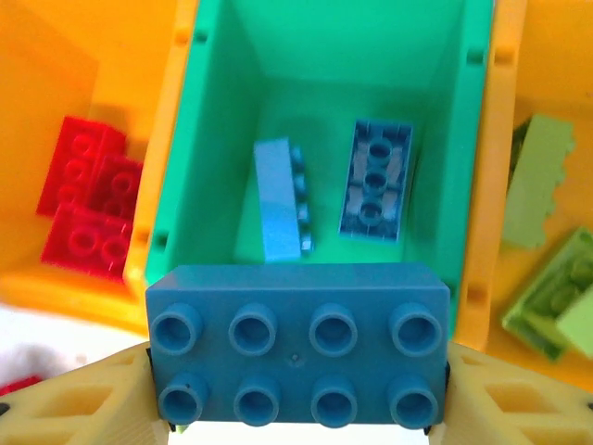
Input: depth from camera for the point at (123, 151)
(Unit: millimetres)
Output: 241 millimeters
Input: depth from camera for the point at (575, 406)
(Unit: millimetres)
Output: 64 millimeters
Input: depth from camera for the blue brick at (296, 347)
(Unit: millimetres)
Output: 77 millimeters
